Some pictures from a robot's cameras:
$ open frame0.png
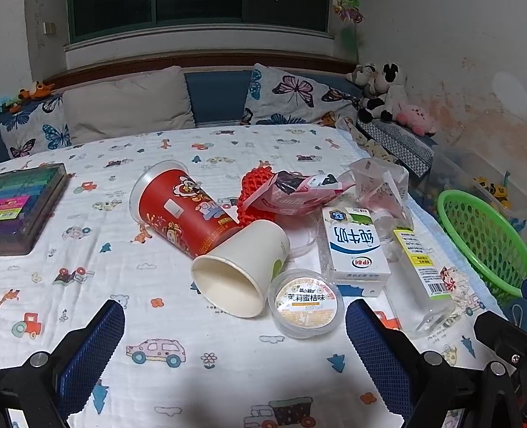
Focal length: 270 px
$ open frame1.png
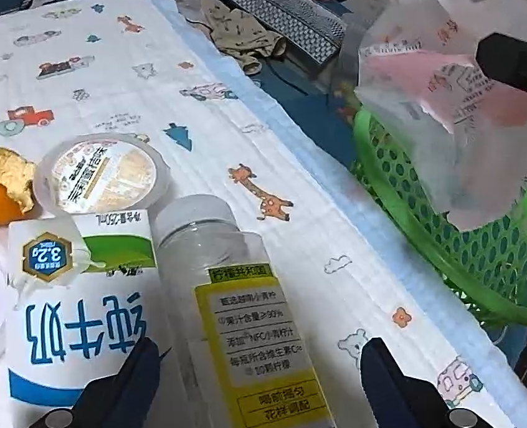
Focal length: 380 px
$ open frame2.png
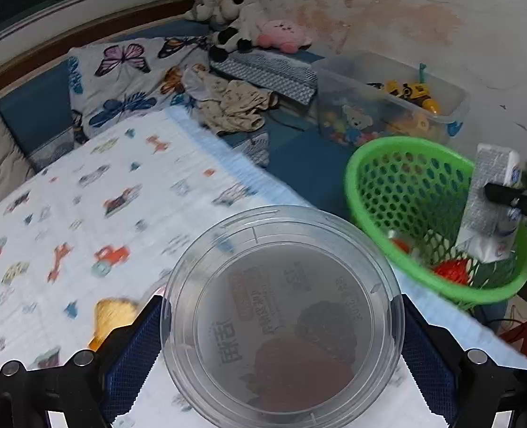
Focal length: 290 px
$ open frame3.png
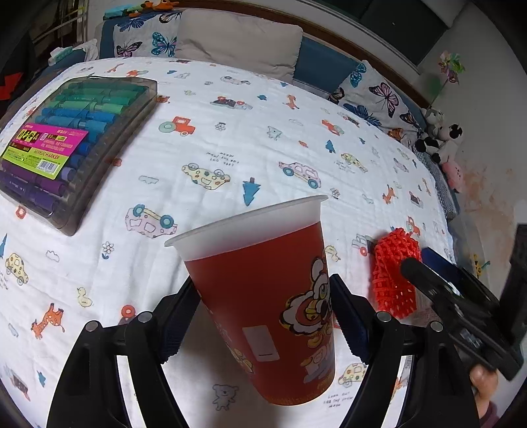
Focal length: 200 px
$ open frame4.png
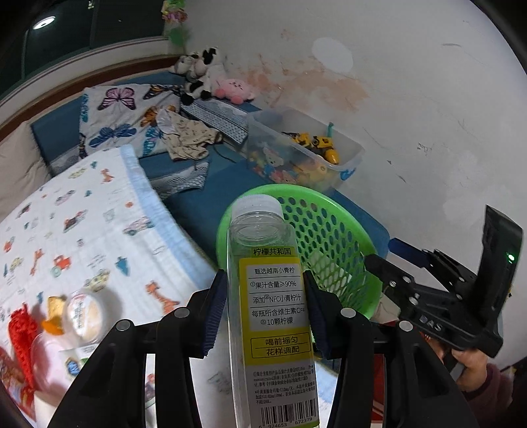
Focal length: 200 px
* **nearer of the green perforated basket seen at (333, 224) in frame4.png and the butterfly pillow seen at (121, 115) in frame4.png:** The green perforated basket.
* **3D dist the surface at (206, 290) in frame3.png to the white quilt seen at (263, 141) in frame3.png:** 20.0 centimetres.
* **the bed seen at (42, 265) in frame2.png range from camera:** 26.1 centimetres.
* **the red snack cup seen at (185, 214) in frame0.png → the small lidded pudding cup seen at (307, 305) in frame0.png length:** 14.8 centimetres.
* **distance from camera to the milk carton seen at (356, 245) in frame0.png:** 28.0 centimetres.
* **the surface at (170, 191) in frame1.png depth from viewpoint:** 23.0 centimetres.
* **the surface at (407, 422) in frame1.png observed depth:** 7.4 centimetres.
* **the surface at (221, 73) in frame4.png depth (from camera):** 90.5 centimetres.
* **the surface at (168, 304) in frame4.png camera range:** 20.5 centimetres.
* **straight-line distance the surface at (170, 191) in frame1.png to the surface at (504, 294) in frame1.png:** 37.3 centimetres.
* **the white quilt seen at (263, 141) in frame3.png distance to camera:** 23.4 centimetres.
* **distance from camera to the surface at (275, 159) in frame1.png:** 27.6 centimetres.
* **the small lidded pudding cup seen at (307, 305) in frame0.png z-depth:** 23.8 centimetres.
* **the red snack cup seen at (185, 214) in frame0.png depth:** 26.8 centimetres.
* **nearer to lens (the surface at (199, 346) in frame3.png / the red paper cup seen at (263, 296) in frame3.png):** The red paper cup seen at (263, 296) in frame3.png.
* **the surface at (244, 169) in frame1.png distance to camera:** 25.9 centimetres.
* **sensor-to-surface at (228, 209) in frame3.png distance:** 18.2 centimetres.
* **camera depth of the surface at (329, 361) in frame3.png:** 9.0 centimetres.
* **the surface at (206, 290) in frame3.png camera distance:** 8.4 centimetres.
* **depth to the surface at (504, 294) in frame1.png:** 36.7 centimetres.
